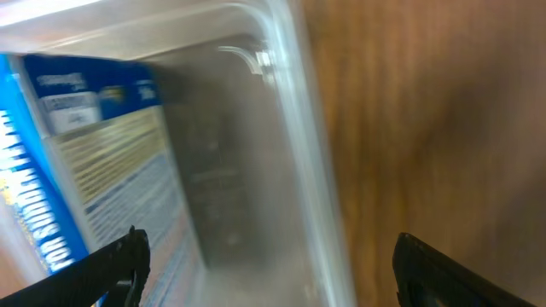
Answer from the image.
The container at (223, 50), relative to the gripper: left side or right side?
left
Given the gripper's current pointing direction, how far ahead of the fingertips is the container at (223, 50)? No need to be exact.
13 cm
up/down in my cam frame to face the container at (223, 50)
up
